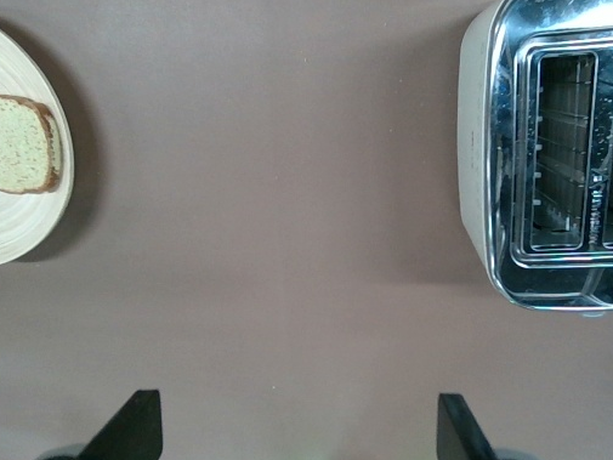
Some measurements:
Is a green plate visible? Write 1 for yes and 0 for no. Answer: 0
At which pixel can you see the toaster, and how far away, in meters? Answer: (591, 134), 0.316 metres
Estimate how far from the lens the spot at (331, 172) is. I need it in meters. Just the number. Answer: 0.539
